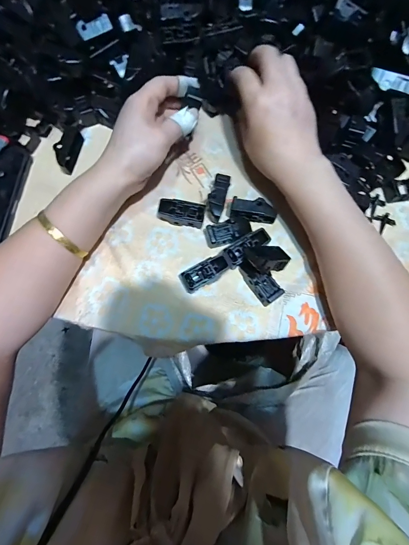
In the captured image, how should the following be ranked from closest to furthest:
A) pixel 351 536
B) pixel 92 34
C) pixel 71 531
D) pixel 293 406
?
pixel 351 536
pixel 71 531
pixel 92 34
pixel 293 406

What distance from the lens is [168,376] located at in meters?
0.559

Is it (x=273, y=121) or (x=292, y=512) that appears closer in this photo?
(x=292, y=512)

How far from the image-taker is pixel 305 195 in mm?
284

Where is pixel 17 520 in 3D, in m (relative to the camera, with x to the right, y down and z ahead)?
(-0.118, 0.157, 0.186)

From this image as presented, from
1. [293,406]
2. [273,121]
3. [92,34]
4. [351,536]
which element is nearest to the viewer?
[351,536]

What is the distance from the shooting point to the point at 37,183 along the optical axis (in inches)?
13.75

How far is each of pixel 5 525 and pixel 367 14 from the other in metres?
0.545

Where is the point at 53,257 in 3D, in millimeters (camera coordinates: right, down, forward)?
(-139, -14, 272)

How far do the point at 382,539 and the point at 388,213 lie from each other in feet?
0.952

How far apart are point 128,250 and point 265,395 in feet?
1.231

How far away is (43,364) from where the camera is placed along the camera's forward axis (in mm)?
1052

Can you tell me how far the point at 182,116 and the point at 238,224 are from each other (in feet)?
0.388

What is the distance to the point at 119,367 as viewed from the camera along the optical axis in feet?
1.727

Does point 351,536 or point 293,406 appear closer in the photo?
point 351,536

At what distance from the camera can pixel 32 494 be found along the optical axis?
20.4 cm

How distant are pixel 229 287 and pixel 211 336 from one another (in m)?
0.054

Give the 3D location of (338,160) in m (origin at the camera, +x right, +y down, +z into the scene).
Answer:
(0.148, -0.124, 0.329)

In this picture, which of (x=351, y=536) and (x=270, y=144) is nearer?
(x=351, y=536)

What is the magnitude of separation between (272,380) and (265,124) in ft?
1.607

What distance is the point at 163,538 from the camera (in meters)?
0.207

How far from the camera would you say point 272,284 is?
0.299 metres

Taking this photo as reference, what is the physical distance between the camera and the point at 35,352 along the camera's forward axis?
40.99 inches
